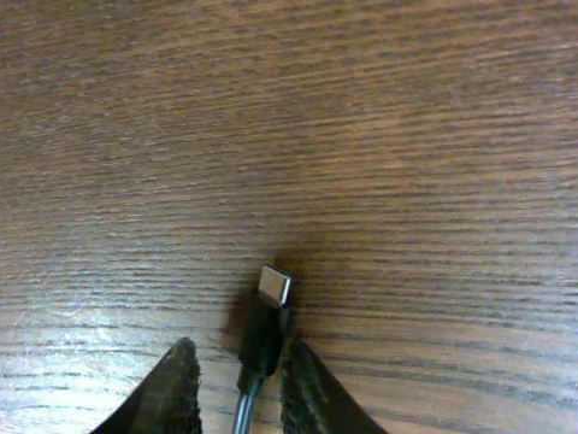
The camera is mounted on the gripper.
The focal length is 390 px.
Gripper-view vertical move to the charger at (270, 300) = up
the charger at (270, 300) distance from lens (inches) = 4
